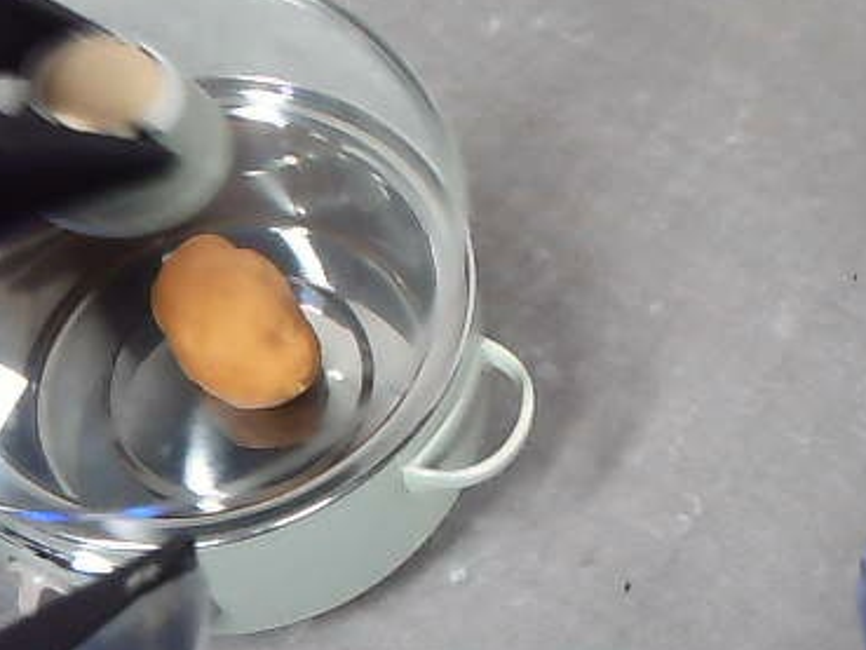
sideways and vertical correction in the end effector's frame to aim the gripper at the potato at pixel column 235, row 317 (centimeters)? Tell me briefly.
You'd move 13.6 centimeters to the left and 8.4 centimeters down.
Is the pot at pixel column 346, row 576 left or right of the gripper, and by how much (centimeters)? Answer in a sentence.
To be in line with the pot at pixel column 346, row 576, the fingertips should slide 8.4 centimeters to the left.
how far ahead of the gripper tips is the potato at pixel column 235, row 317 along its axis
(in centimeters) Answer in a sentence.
Along where the gripper points, the separation between its tips and the potato at pixel column 235, row 317 is 33.9 centimeters.
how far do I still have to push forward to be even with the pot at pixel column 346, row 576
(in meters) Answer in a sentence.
Ignoring sideways offset, the pot at pixel column 346, row 576 is ahead of the fingertips along the approach axis by 0.286 meters.
